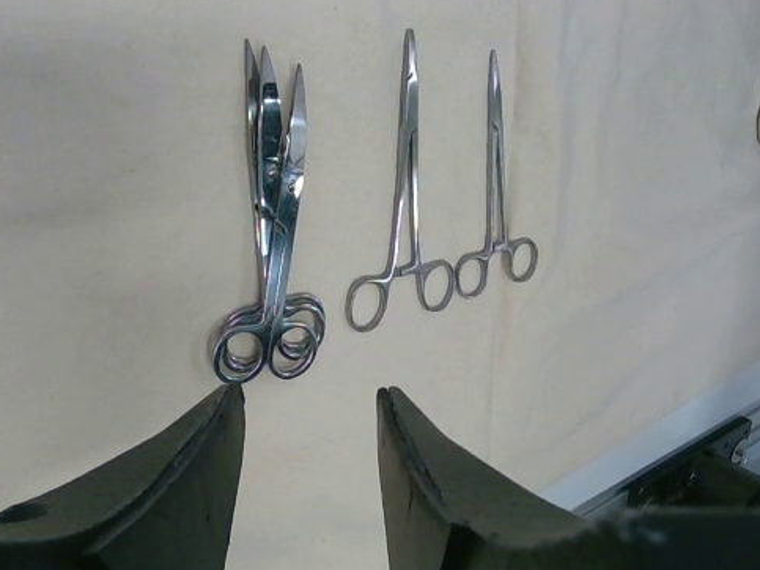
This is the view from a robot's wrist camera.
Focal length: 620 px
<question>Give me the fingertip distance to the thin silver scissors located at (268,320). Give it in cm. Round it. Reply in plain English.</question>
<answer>13 cm from the fingertips.</answer>
